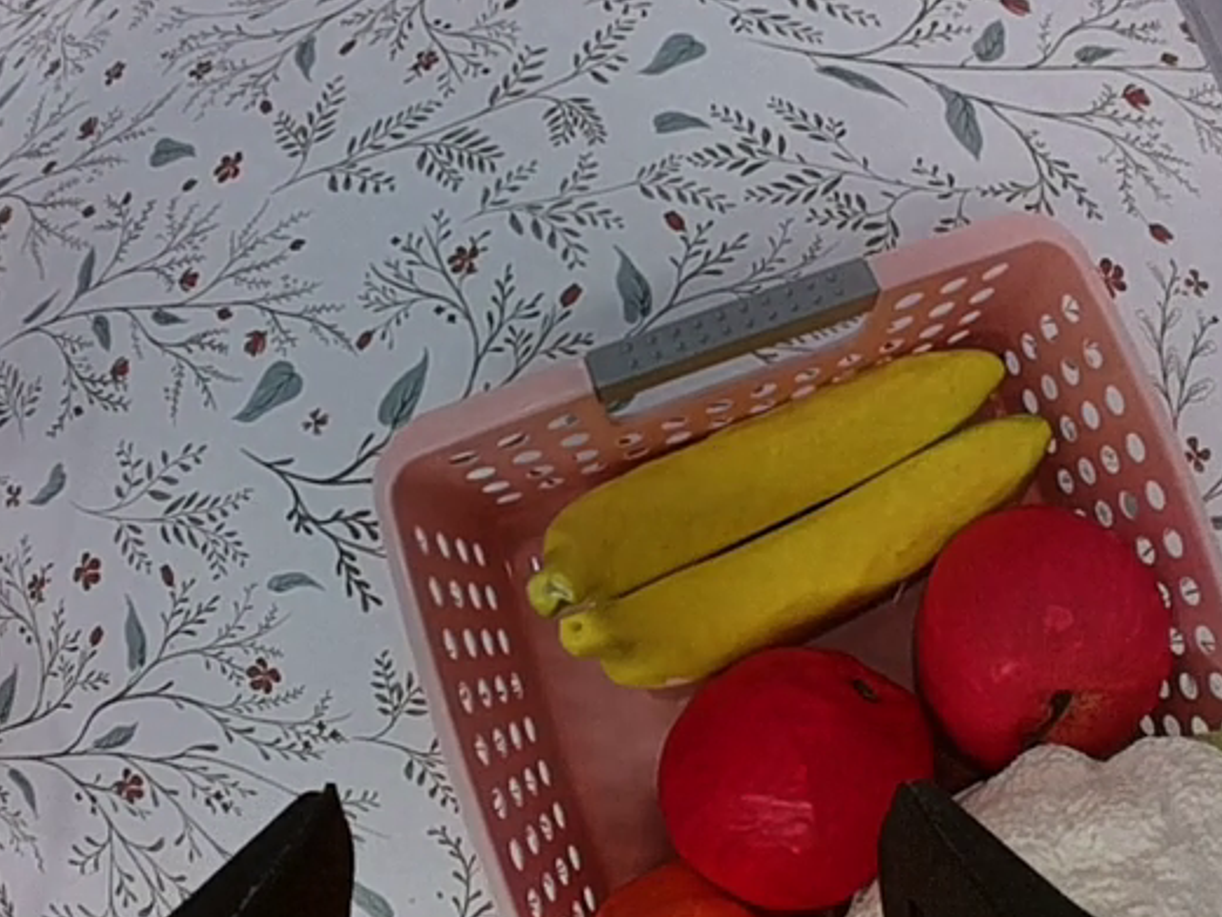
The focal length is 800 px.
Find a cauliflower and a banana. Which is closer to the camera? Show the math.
Cauliflower: pixel (1145, 836), depth ≈ 13.1 cm
Banana: pixel (775, 589), depth ≈ 22.5 cm
Compare the depths: 13.1 < 22.5
Closer to the camera: cauliflower
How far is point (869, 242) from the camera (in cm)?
29.3
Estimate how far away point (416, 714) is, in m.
0.268
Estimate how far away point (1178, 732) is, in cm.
19.2
